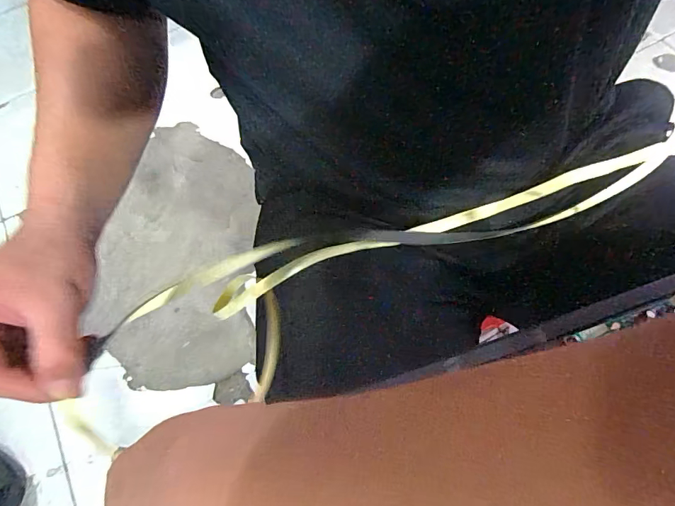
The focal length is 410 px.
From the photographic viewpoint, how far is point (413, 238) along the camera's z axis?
13.36 inches

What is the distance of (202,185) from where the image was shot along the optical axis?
0.989 metres

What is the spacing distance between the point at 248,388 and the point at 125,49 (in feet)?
1.859

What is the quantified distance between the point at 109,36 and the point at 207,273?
0.578m

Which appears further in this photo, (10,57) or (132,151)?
(10,57)

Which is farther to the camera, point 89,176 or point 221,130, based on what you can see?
point 221,130

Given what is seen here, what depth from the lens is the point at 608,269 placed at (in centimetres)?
30.4

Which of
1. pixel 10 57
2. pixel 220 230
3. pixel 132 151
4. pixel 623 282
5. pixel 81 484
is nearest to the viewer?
pixel 623 282

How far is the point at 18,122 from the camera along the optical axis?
1264 millimetres

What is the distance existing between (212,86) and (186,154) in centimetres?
22.9

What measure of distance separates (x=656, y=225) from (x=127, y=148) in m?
0.414

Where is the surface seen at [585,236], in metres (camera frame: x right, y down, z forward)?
(0.196, -0.011, 0.322)

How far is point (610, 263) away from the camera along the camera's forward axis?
0.305 metres

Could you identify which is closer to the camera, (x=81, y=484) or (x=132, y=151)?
(x=132, y=151)

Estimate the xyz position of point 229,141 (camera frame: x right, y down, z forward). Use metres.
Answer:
(-0.279, -0.282, 1.120)

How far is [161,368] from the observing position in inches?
30.10

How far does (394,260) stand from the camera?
34.3cm

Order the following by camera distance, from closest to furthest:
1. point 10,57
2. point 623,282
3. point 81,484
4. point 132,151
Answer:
1. point 623,282
2. point 132,151
3. point 81,484
4. point 10,57

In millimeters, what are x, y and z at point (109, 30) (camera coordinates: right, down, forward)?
(-185, -178, 362)

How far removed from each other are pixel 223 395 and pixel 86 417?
24.8 cm

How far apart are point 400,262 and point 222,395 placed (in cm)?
55.5

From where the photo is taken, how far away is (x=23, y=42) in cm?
142.5

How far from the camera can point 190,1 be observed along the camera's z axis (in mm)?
402
